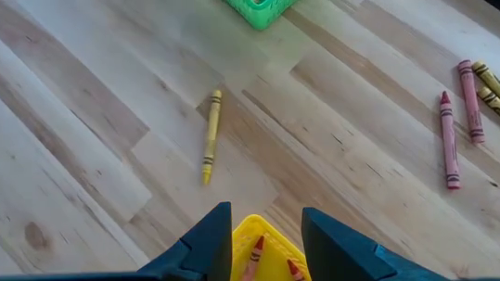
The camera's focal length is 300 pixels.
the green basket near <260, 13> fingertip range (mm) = 218
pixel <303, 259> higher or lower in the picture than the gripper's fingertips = lower
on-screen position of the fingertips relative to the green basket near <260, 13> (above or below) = below
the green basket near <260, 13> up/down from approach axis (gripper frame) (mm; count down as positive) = -89
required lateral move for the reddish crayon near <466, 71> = right
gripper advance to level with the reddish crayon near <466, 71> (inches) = 7.8
